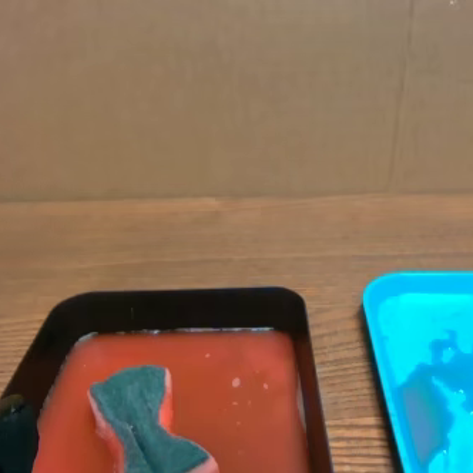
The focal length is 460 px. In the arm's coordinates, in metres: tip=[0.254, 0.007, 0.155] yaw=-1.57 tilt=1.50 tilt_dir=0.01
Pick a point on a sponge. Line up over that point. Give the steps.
Sponge: at (167, 469)
Going straight down, the gripper lands: below the image
Offset right in the image ≈ -0.050 m
Offset up in the image ≈ 0.084 m
Image right, in the arm's axes = (cos(yaw), sin(yaw)) = (cos(-1.57), sin(-1.57)) = (0.001, -1.000)
Image up, in the arm's axes = (-sin(yaw), cos(yaw)) = (1.000, 0.001)
Move = offset right × image right + offset up × image up = -0.050 × (0.001, -1.000) + 0.084 × (1.000, 0.001) = (0.084, 0.050) m
Target = tip + move = (0.254, 0.007) + (0.084, 0.050) = (0.338, 0.057) m
Length of the move = √(0.084² + 0.050²) = 0.098 m
Lined up to begin with (within 0.02 m)? 0.098 ≥ 0.02, so no
